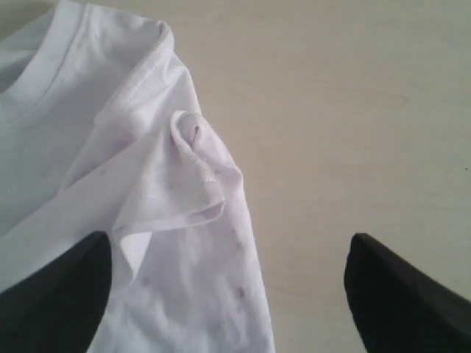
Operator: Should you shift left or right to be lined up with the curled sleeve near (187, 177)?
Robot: Left.
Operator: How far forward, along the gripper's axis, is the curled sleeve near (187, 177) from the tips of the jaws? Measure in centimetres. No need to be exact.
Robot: Roughly 8 centimetres.
